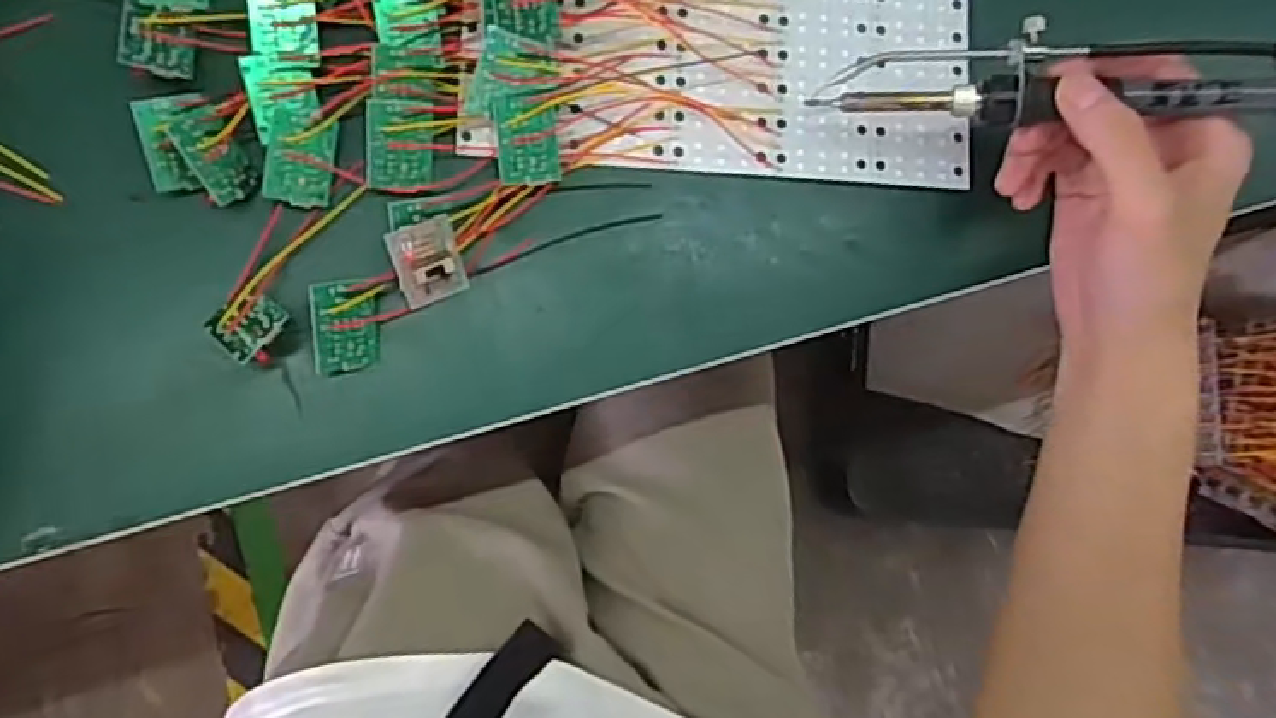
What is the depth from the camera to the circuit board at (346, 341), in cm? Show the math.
Edges: (345, 279), (345, 374)
Actual size parallel to the image plane ≈ 3.8 cm
Apparent size = 374 - 279 = 95 px
Focal length ≈ 960 px
Distance from the camera = focal length × actual size / apparent size = 960 × 3.8 / 95 = 38.4 cm
